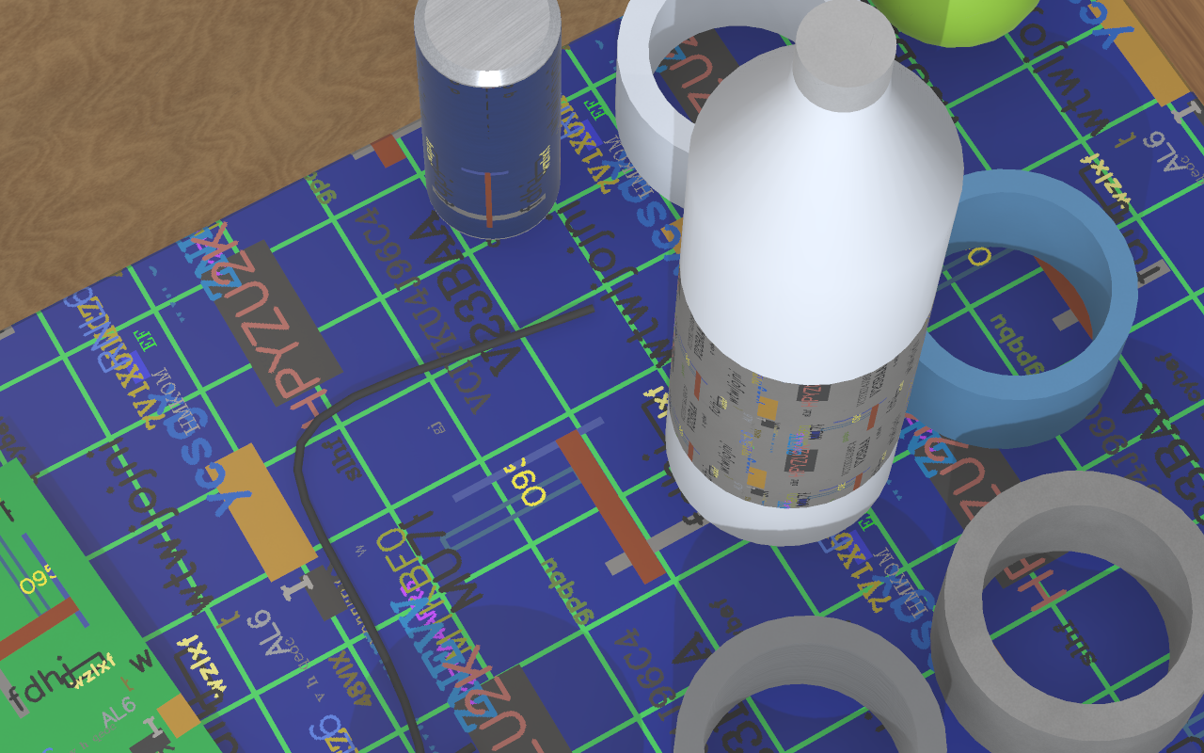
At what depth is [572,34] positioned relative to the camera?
2021 millimetres

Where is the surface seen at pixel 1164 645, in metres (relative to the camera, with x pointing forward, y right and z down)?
(1.244, 0.210, 0.100)

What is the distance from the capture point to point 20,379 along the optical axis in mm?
1280

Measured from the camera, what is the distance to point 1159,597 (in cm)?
124.3

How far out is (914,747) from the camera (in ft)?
3.894

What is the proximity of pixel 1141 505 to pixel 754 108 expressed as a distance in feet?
0.893

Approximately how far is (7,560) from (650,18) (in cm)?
32.2

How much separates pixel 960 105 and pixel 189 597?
36.5 cm

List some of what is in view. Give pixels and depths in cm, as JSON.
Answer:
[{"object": "can", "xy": [490, 111], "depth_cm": 120.3}, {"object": "bottle", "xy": [807, 278], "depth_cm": 104.2}]

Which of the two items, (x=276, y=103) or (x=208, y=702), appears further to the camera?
(x=276, y=103)

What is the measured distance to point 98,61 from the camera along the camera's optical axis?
174.9 cm

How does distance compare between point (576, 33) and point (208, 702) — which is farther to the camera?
point (576, 33)

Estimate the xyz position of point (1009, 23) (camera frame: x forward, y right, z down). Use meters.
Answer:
(1.307, 0.160, -0.139)

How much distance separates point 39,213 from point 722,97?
872mm

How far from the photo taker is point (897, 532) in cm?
126.0

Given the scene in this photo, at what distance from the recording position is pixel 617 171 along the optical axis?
4.326 feet

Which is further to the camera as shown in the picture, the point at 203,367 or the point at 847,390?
the point at 203,367

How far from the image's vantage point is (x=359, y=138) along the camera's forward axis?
1987 millimetres
